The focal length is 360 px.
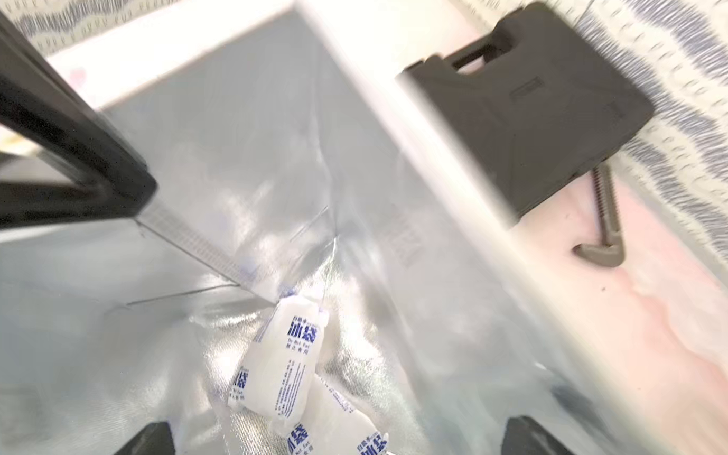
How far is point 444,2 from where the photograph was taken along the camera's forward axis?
20.98 inches

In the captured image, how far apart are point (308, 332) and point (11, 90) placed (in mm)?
265

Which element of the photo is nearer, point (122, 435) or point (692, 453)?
point (122, 435)

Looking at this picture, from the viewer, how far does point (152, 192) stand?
11.2cm

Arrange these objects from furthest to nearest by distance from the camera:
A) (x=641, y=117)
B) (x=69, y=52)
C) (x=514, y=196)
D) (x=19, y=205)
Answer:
(x=69, y=52) > (x=641, y=117) > (x=514, y=196) > (x=19, y=205)

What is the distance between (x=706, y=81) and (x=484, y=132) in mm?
212

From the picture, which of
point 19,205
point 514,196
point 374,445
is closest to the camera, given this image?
point 19,205

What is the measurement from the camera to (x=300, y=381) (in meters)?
0.291

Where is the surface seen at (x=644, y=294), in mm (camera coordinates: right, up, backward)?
(291, -66, -396)

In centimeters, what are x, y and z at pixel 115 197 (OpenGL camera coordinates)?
(-7.7, 0.9, -10.4)

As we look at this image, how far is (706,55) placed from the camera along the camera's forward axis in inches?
14.35

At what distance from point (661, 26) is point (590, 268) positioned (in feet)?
0.766

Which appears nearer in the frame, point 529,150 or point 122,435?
point 122,435

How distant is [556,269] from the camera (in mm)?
396

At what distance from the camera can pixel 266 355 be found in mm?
301

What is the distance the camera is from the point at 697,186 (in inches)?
16.57

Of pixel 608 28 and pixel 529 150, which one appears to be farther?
pixel 608 28

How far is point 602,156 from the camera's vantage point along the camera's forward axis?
1.283ft

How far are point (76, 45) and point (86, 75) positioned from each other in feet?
0.181

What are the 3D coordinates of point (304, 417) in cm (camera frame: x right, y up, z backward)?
(-5.1, -14.9, -29.1)

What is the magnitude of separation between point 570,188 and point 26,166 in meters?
0.479

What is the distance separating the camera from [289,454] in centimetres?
29.6

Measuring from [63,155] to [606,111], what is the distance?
462 mm
